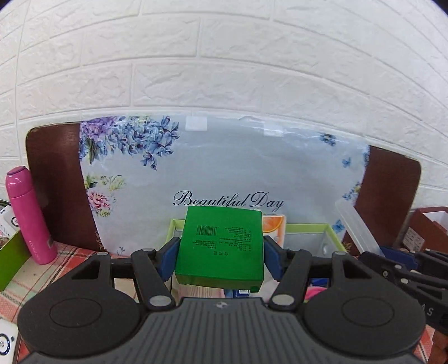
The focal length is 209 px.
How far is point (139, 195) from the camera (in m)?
0.307
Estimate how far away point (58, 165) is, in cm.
28.5
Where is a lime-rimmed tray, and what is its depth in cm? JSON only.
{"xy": [308, 228], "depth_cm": 33.9}
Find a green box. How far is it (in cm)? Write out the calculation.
Position in the image: (221, 247)
Opposite edges: (179, 243), (263, 252)
Size in pixels = √((263 - 179)² + (252 - 243)²) = 84 px
Real size ≈ 5.7 cm
Depth = focal length × real size / size in pixels = 209 × 5.7 / 84 = 14.2 cm
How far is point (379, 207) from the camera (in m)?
0.339
